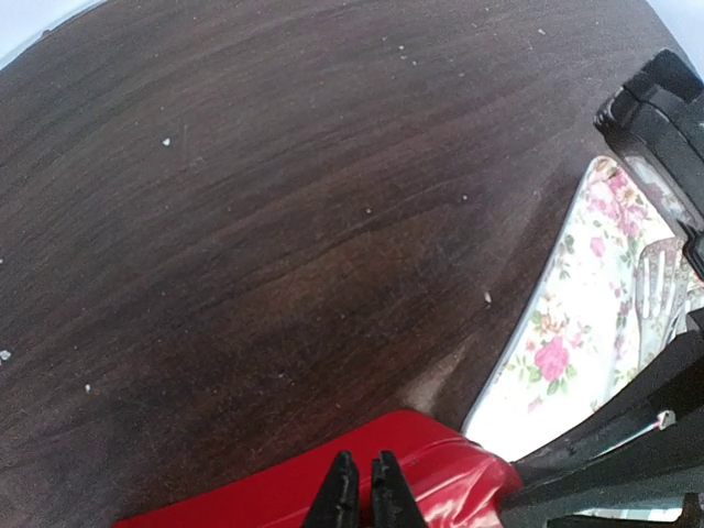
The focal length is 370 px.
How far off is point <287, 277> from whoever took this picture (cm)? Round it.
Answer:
around 16 centimeters
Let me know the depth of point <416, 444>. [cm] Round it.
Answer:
around 11 centimeters
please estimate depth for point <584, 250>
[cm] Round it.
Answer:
around 20 centimeters
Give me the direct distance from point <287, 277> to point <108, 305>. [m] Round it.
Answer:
around 0.09 meters
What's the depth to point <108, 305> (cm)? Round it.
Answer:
around 14 centimeters
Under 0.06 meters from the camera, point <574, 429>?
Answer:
no
